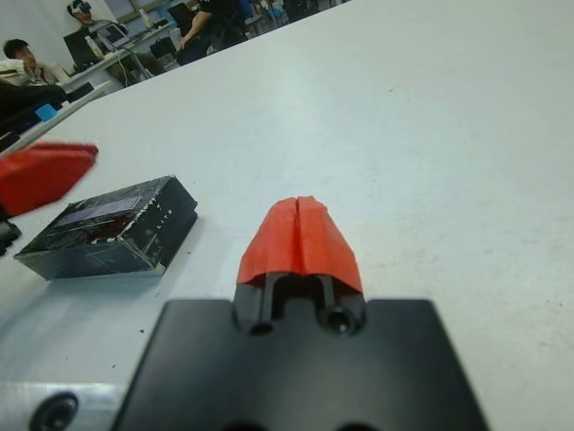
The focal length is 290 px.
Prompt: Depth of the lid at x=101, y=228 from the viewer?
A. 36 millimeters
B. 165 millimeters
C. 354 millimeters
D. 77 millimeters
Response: B

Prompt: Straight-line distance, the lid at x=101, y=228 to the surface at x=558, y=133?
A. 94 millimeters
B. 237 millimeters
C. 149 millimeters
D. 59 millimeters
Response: B

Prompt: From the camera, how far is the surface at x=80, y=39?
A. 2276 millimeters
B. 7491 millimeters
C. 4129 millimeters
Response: A

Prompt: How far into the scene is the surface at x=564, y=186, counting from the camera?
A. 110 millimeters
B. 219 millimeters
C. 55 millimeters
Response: A

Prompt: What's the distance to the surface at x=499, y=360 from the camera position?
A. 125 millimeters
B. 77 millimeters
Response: B

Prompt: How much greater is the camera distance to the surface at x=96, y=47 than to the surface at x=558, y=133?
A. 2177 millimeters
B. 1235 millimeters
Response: A

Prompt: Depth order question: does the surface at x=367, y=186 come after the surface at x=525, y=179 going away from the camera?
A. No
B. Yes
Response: B

